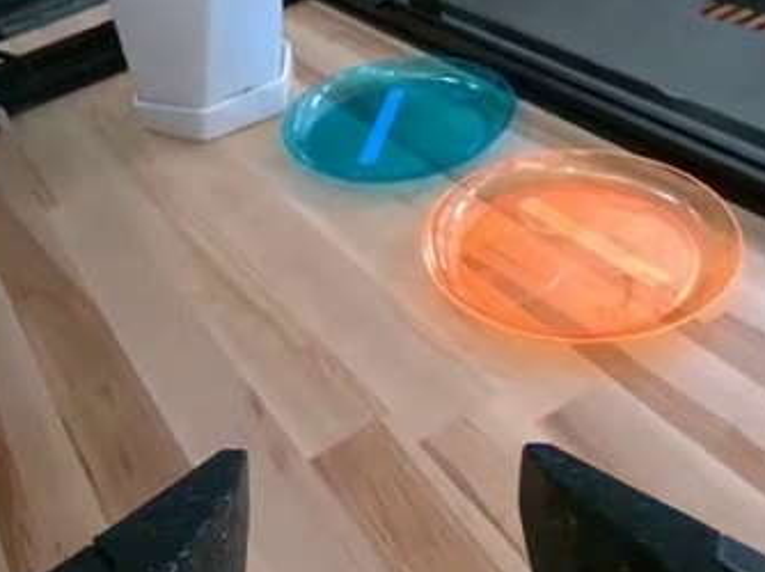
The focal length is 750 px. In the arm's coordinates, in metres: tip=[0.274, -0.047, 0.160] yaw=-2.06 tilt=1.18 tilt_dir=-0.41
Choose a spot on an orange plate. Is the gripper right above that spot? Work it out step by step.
Orange plate: pixel (585, 245)
Spot straight below the gripper: below the image
Gap right in the image ≈ 0.104 m
Gap up in the image ≈ 0.264 m
Image right, in the arm's axes = (cos(yaw), sin(yaw)) = (cos(-2.06), sin(-2.06)) = (-0.470, -0.883)
Image up, in the arm's axes = (-sin(yaw), cos(yaw)) = (0.883, -0.470)
Move = gap right * image right + gap up * image up = 0.104 * (-0.470, -0.883) + 0.264 * (0.883, -0.470) = (0.184, -0.216) m
New position = tip + move = (0.274, -0.047) + (0.184, -0.216) = (0.458, -0.263) m
Length of the move = sqrt(0.184^2 + (-0.216)^2) = 0.284 m
Lined up (within 0.02 m)? 0.284 >= 0.02, so no
